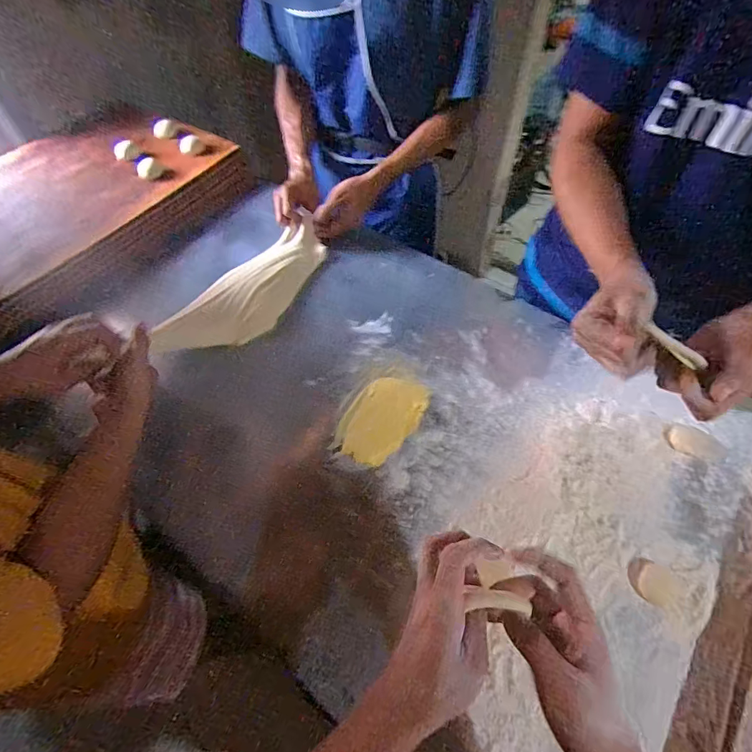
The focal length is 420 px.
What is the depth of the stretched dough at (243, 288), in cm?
72.9
